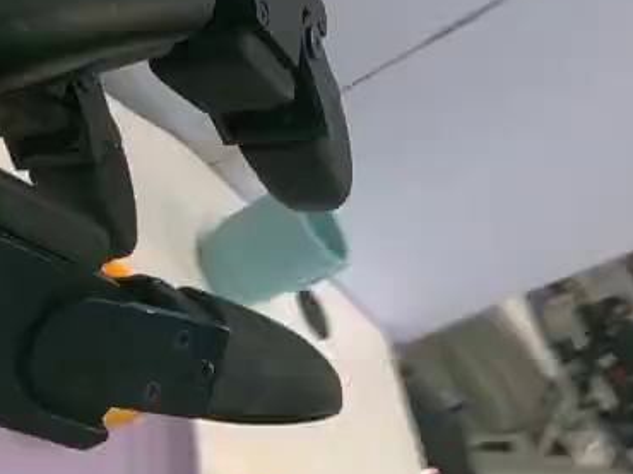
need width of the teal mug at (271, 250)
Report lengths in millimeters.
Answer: 81 mm
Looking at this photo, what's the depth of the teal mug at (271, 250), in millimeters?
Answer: 547 mm
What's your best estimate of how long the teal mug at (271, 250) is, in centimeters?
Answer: 12.5 cm
